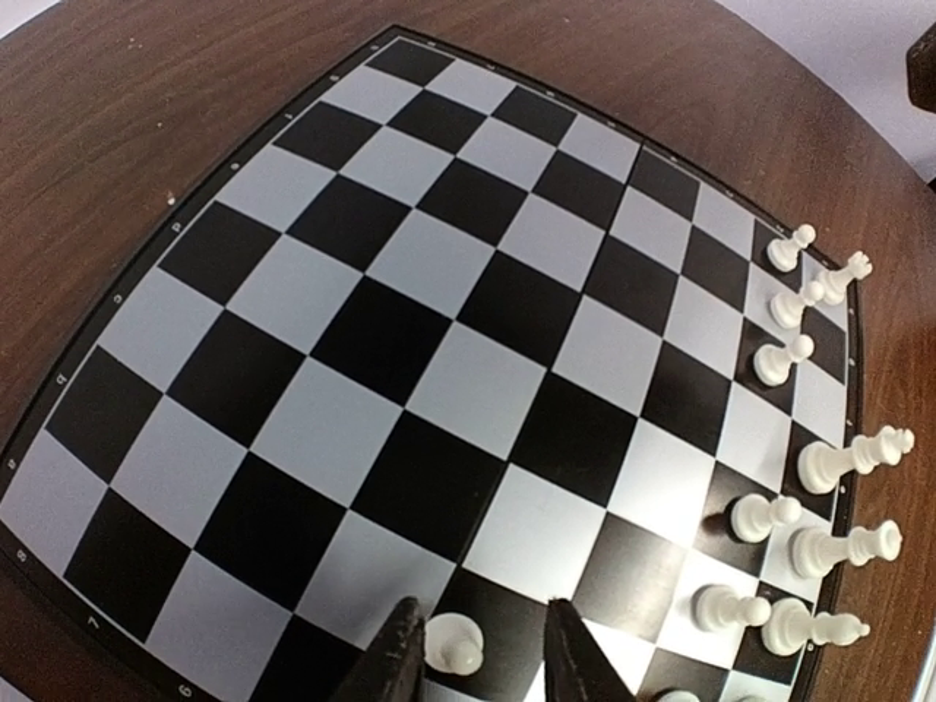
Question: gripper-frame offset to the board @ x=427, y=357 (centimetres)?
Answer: It's 1.7 centimetres left, 3.0 centimetres up and 6.7 centimetres forward.

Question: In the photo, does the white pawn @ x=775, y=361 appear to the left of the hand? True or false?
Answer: False

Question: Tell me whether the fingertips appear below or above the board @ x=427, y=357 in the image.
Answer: In the image, the fingertips are below the board @ x=427, y=357.

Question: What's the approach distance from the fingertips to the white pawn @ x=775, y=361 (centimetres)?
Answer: 8.5 centimetres along the approach axis.

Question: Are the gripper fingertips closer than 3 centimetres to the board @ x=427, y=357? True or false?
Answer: False

